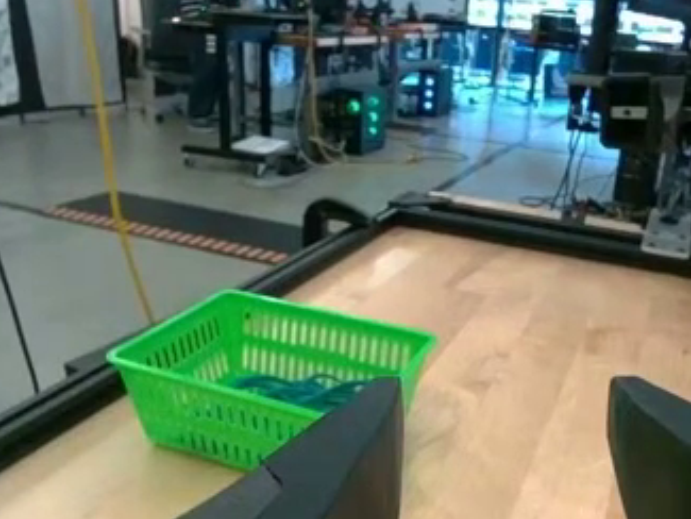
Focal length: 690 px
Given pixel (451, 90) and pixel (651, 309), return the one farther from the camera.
Pixel (451, 90).
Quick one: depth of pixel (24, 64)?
19.0 feet.
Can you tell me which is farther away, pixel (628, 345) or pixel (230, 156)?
Pixel (230, 156).
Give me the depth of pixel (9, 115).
18.8 feet.
